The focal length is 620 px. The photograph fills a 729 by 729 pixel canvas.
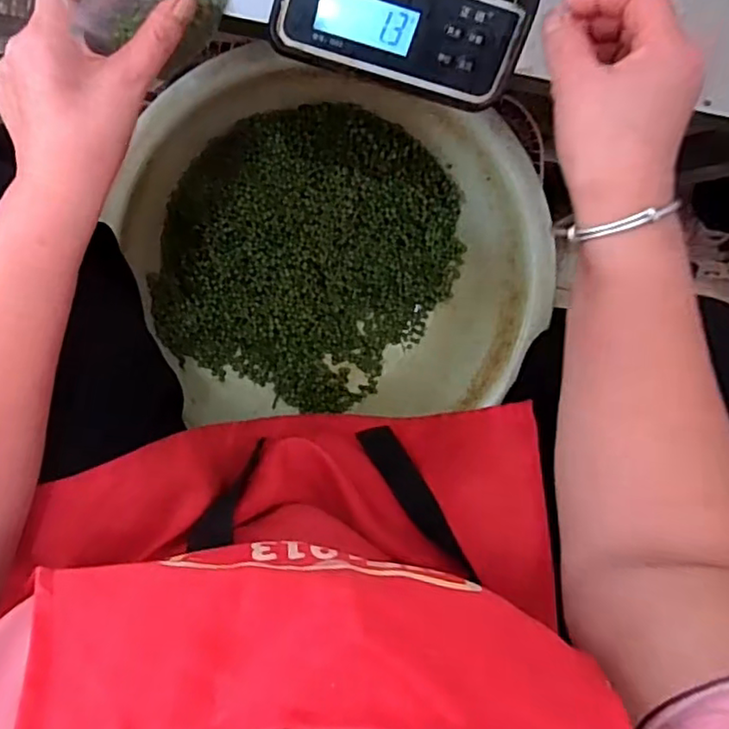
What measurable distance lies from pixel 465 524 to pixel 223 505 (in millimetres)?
181

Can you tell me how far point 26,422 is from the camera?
0.297 metres

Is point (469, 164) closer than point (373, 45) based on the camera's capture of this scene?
No

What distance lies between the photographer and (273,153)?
0.560 m

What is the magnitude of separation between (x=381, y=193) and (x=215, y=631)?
43.9cm

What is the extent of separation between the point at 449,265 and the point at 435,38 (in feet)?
0.971

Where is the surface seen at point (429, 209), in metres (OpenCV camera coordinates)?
(0.057, -0.155, 0.611)

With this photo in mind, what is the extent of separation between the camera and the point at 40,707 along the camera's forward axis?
20.6 centimetres

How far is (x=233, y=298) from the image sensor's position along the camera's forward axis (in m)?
0.587

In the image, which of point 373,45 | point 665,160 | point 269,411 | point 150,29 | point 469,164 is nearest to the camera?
point 150,29

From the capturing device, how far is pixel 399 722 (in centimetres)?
21.6

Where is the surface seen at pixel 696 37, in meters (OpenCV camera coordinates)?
(0.216, -0.222, 0.436)

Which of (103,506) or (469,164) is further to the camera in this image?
(469,164)

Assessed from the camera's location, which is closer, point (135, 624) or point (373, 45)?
point (135, 624)

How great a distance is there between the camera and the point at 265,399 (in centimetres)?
63.3

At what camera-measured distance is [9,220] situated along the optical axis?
281 millimetres

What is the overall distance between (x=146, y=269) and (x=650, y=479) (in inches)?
16.91

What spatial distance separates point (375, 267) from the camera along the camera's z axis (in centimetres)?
62.8

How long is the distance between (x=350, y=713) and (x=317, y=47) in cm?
33.9

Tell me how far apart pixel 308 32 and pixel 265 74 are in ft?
0.456

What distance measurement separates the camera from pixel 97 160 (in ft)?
0.947

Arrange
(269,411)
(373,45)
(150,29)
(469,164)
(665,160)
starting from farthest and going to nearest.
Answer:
(269,411)
(469,164)
(373,45)
(665,160)
(150,29)

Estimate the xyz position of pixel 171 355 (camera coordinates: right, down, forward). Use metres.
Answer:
(-0.189, -0.011, 0.574)
